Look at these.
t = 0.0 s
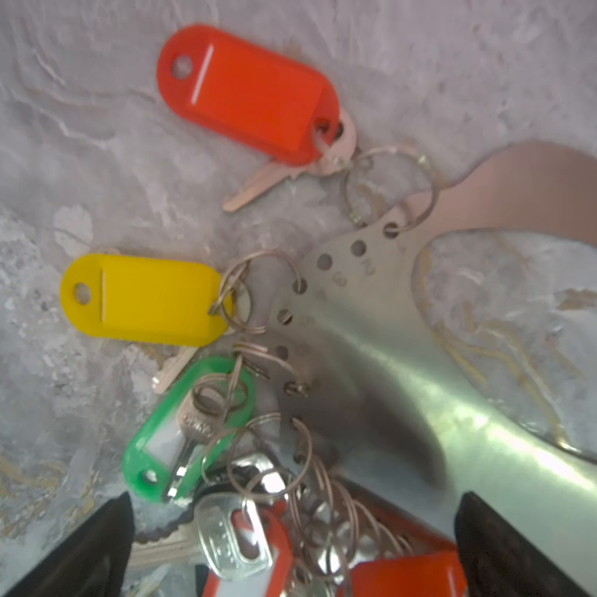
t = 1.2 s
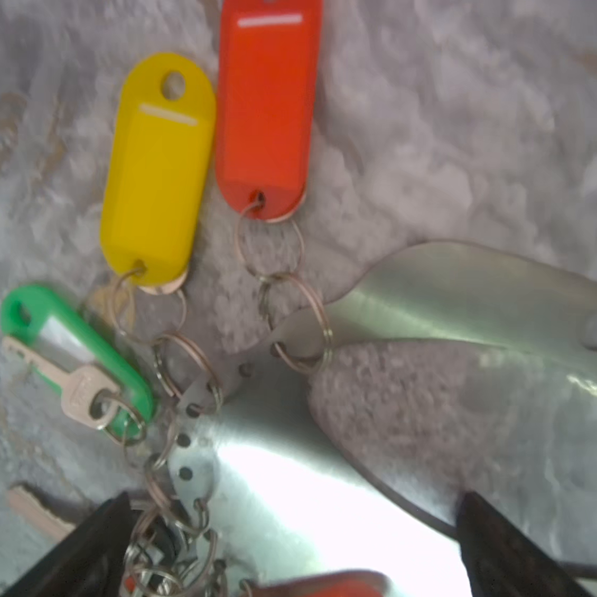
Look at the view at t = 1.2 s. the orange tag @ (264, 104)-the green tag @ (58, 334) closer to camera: The orange tag
